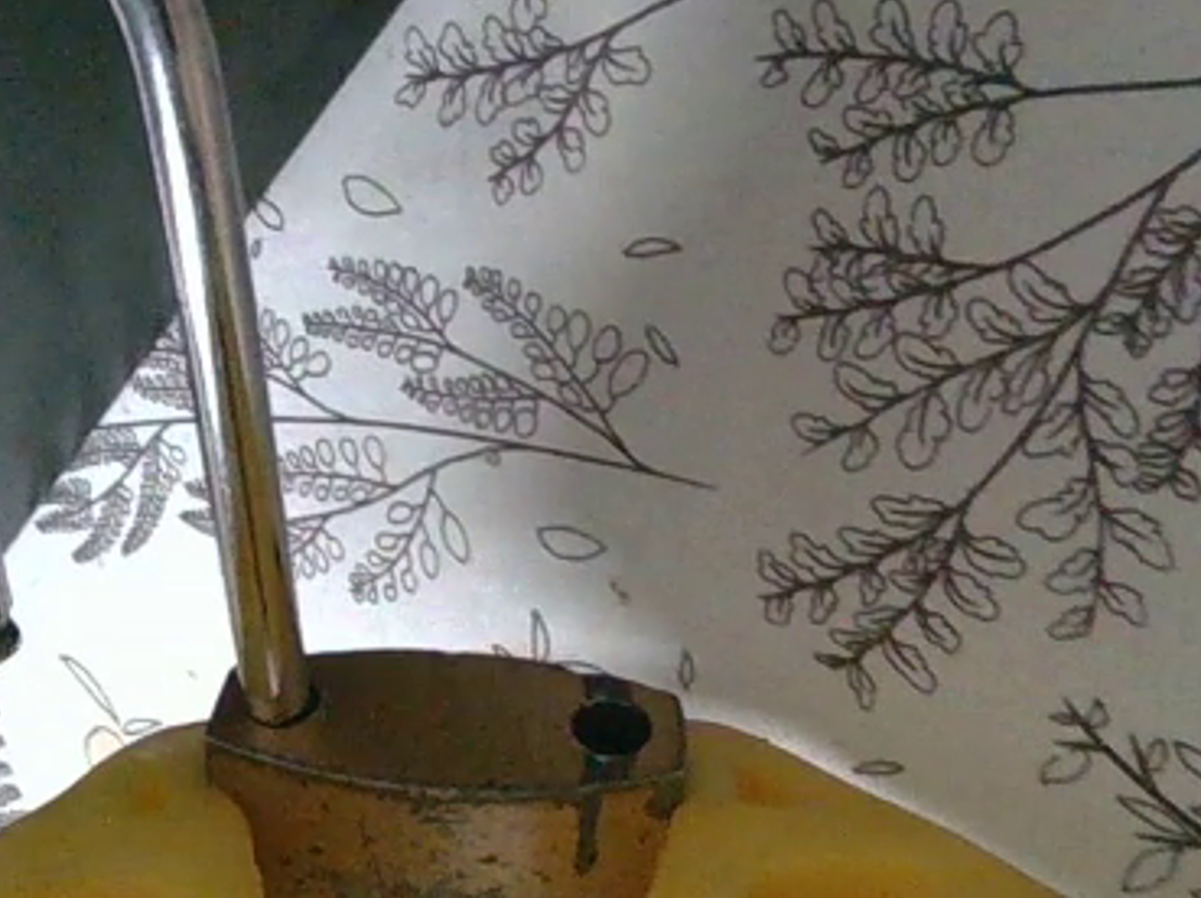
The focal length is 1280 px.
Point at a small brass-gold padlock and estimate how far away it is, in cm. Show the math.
Location: (463, 811)
Edges: (254, 844), (653, 871)
Span in the image = √((653 − 254)² + (871 − 844)²) = 400 px
True span ≈ 2.3 cm
Depth = focal length × true span / span in the image = 1280 × 2.3 / 400 = 7.4 cm
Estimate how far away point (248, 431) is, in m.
0.08
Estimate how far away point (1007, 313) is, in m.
0.09
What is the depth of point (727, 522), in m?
0.10
